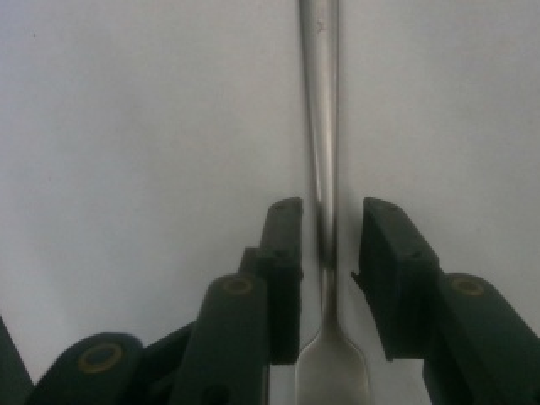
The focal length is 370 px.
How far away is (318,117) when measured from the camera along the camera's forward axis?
11.8 cm

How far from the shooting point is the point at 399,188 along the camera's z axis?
11.5cm

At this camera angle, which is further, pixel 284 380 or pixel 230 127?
pixel 230 127

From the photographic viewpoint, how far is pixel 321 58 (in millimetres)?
118

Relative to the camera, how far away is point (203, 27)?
0.124m

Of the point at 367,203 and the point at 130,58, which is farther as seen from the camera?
the point at 130,58

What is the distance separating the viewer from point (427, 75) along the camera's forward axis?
4.48 inches

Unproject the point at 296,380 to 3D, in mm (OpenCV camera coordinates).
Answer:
(7, 49, 100)

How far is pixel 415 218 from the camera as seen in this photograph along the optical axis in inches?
4.50

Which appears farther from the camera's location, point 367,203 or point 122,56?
point 122,56

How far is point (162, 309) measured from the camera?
0.126m

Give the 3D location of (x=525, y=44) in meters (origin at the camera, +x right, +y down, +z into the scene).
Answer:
(0.081, -0.050, 0.109)

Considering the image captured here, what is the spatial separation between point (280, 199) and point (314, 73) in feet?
0.140

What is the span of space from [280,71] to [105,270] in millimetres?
89

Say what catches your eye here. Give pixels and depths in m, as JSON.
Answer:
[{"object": "thin handle", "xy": [319, 102], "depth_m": 0.118}]

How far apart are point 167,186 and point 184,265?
0.089 feet

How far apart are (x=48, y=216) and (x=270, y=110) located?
0.085 m

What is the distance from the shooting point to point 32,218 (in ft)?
0.435
